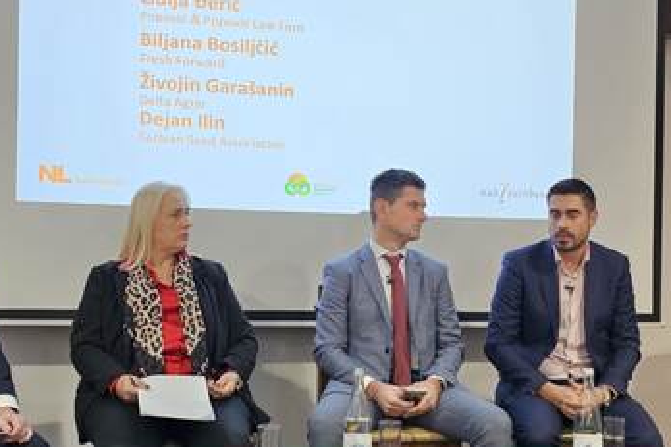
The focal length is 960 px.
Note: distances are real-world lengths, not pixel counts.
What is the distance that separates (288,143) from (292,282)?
53 cm

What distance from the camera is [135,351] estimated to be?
2843 millimetres

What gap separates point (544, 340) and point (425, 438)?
556 mm

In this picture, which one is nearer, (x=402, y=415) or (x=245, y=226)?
(x=402, y=415)

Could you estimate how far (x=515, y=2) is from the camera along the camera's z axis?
3855mm

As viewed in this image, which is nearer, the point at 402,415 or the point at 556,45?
the point at 402,415

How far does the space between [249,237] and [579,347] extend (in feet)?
4.24

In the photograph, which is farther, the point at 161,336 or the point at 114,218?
the point at 114,218

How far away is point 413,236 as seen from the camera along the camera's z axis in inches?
125

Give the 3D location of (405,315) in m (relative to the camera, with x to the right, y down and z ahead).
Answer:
(0.24, 0.31, 3.16)

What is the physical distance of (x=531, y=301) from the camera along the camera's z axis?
10.5 feet

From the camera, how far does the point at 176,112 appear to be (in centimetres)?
359

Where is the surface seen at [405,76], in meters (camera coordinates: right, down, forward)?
(0.28, -0.57, 3.77)

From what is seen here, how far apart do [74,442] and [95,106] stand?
1248mm

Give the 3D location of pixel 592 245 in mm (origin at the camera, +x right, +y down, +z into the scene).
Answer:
(889, 78, 3264)

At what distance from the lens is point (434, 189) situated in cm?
379

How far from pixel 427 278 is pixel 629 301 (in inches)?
27.4

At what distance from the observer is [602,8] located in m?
3.92

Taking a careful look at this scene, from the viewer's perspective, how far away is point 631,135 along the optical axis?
3920 millimetres

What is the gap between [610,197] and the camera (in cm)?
390

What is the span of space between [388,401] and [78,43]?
5.72 ft
